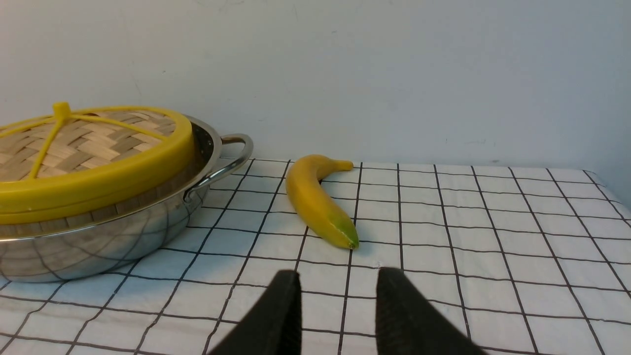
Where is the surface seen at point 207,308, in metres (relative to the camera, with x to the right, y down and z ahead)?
(-0.094, 0.099, 0.360)

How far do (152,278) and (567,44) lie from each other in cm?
50.6

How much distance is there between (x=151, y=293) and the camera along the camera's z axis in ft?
1.239

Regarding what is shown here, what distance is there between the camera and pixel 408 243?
0.438 m

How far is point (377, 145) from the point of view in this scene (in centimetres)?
58.9

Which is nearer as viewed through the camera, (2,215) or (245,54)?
(2,215)

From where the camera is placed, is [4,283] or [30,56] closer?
[4,283]

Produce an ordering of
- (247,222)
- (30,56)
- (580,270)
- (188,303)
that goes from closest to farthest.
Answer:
(188,303) → (580,270) → (247,222) → (30,56)

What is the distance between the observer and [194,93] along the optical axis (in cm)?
57.5

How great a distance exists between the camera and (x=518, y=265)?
41.1cm

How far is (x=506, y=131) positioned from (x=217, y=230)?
37.4cm

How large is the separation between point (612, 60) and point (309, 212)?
0.394 m

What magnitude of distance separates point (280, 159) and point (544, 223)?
1.081ft

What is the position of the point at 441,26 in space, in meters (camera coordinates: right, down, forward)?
(0.134, -0.182, 0.513)

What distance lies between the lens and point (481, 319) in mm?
352

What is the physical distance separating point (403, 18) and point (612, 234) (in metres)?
0.319

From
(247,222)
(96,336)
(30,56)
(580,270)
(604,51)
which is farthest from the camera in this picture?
(30,56)

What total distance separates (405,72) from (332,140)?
0.126 metres

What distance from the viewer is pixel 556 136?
22.28 inches

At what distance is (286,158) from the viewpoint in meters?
0.607

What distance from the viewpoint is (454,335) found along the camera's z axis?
0.082 m

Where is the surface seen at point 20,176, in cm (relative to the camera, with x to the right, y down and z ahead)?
(-23.6, -0.7, 34.9)
